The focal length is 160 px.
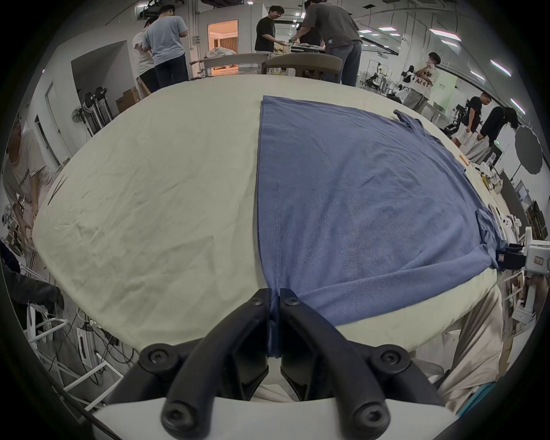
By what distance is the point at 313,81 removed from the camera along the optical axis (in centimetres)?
59.9

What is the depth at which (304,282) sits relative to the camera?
0.141 metres

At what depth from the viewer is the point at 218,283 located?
0.122m

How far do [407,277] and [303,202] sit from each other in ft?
0.518

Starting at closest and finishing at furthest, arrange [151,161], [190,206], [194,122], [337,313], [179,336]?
1. [179,336]
2. [337,313]
3. [190,206]
4. [151,161]
5. [194,122]

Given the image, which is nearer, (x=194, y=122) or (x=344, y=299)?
(x=344, y=299)

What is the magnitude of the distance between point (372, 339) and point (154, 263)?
0.226 m

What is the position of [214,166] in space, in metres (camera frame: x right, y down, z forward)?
(-0.078, -0.069, 0.191)

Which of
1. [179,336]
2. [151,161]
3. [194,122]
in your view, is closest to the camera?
[179,336]

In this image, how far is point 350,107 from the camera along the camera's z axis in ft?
1.177

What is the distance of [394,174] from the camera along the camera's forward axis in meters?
0.213

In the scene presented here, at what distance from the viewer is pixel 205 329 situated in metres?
0.102

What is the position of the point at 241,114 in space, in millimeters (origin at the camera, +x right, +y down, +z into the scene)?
(-70, -216, 281)

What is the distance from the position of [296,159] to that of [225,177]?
96mm

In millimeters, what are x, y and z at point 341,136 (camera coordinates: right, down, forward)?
(119, -152, 253)

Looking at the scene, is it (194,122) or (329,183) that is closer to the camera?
(329,183)

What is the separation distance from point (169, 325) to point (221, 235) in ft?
0.316

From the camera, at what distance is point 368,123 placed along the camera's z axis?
312 millimetres

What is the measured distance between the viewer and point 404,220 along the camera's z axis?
0.183 meters

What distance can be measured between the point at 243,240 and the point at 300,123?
24.6 cm

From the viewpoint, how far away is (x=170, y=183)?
0.172 m

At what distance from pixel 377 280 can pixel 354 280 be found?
0.098ft
